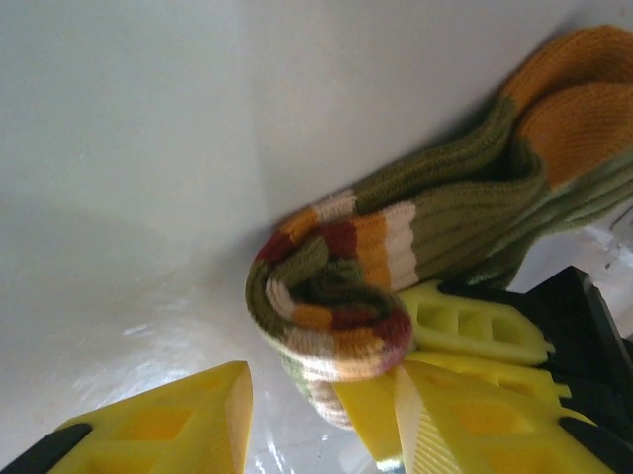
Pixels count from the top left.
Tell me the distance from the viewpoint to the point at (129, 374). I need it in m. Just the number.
0.105
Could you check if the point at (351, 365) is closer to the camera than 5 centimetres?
nope
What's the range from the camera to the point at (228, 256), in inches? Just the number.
3.7
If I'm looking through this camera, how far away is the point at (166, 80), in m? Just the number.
0.061
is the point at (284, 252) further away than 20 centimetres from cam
nope
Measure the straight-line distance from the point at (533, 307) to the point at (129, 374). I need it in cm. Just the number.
12.8
